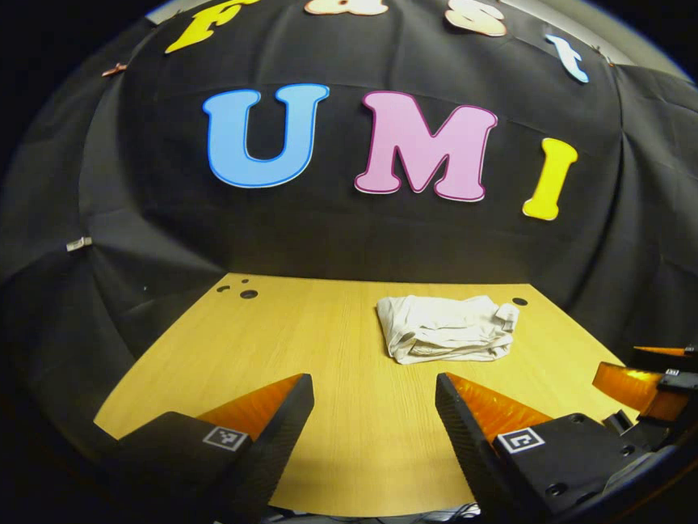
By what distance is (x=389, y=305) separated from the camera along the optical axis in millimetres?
600

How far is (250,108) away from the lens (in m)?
0.514

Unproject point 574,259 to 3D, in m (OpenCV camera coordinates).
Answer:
(0.821, -0.013, 0.682)

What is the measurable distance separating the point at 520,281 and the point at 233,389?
36.48 inches

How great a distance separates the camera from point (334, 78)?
18.70 inches

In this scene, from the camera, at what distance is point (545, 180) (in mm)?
558

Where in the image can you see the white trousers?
(447, 328)

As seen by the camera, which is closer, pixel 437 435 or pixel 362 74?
pixel 437 435

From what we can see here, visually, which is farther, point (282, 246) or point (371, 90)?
point (282, 246)

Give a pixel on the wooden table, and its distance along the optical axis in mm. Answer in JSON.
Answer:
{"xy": [313, 348], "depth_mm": 508}

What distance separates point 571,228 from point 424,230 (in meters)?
0.538

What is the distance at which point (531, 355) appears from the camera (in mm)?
447

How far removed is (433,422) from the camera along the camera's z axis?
32.0 cm

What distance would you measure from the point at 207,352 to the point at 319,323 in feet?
0.903

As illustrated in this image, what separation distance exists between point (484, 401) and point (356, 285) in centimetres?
70.2

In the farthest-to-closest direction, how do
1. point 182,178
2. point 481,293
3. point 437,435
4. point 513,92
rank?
point 481,293 → point 182,178 → point 513,92 → point 437,435

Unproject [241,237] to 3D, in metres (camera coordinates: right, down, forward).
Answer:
(-0.328, -0.084, 0.739)

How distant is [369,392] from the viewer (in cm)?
39.3

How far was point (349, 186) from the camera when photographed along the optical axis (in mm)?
627
